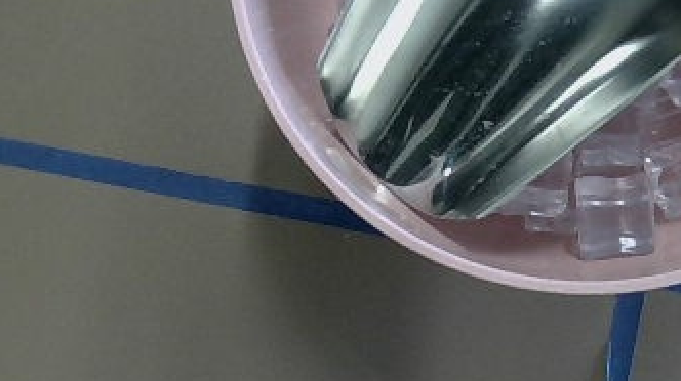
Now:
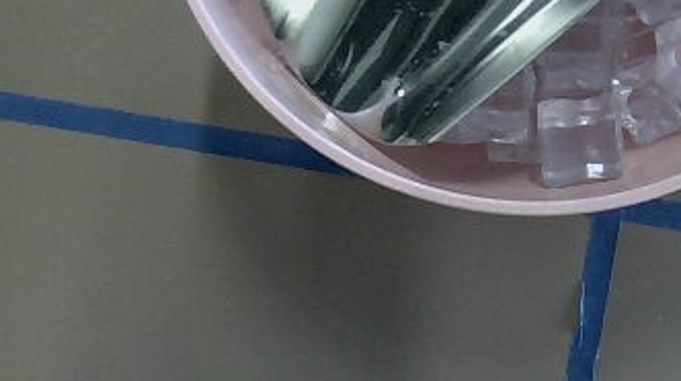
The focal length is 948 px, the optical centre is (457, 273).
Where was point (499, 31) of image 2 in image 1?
[546, 115]
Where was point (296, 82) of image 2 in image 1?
[349, 156]
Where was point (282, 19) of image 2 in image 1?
[340, 97]
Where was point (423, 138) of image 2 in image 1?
[471, 213]
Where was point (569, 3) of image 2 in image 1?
[611, 91]
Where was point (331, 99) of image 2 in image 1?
[383, 172]
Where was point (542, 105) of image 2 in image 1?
[579, 182]
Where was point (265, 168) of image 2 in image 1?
[309, 228]
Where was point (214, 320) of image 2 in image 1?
[256, 372]
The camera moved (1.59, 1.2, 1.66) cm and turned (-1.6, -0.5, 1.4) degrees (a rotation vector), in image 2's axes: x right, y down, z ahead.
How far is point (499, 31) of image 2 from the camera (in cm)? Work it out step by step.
Same point in image 1: (546, 115)
Lens distortion: small
Corrected for the turn = (546, 115) rotated by (1.6, 0.5, -1.4) degrees = (551, 85)
Parallax in y = 85 - 31 = 54 px
Pixels from centre = 85 - 273 = -188 px
Depth = (focal length * move down - pixels from centre * move ahead) / parallax = (948 * 1.2 - (-188) * 1.66) / 54 = (1137.6 - (-312.08)) / 54 = 1449.68 / 54 = 26.8 cm
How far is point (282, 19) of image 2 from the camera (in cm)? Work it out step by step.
Same point in image 1: (340, 97)
Lens distortion: small
Corrected for the turn = (340, 97) rotated by (1.6, 0.5, -1.4) degrees = (343, 73)
Parallax in x = 343 - 282 = 61 px
Pixels from centre = 343 - 457 = -114 px
Depth = (focal length * move right - pixels from centre * move ahead) / parallax = (948 * 1.59 - (-114) * 1.66) / 61 = (1507.32 - (-189.24)) / 61 = 1696.56 / 61 = 27.8 cm
